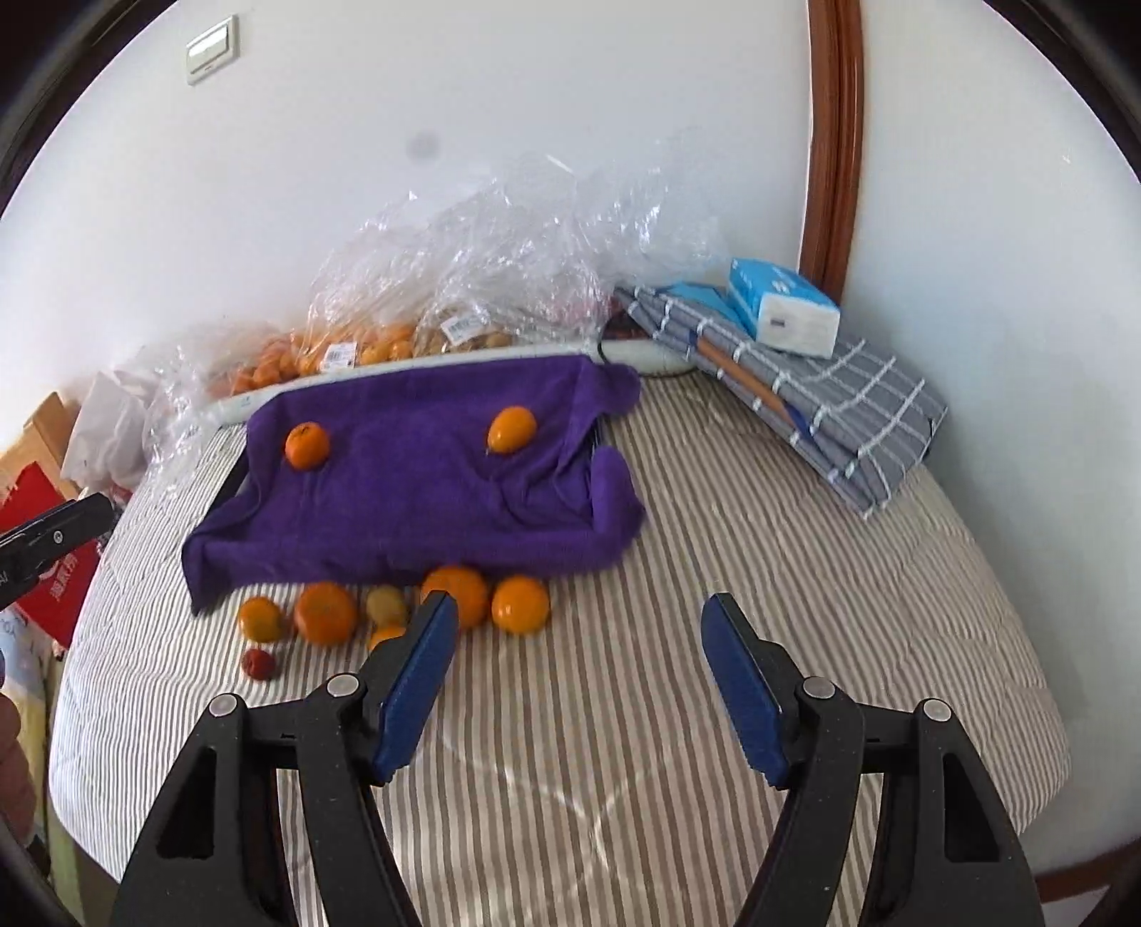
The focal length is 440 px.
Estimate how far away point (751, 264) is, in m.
0.44
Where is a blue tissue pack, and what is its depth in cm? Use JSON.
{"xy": [781, 306], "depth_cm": 35.9}
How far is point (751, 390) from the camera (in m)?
0.34
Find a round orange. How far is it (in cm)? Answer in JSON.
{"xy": [307, 445], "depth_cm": 32.4}
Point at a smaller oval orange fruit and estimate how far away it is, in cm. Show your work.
Pixel: (512, 429)
Opposite edges: (489, 452), (529, 411)
Apparent span = √((529 − 489)² + (452 − 411)²) = 57 px
True span ≈ 4.4 cm
Depth = focal length × true span / apparent span = 440 × 4.4 / 57 = 34.0 cm
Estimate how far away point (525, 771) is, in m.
0.18
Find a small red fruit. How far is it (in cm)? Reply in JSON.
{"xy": [257, 663], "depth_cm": 20.4}
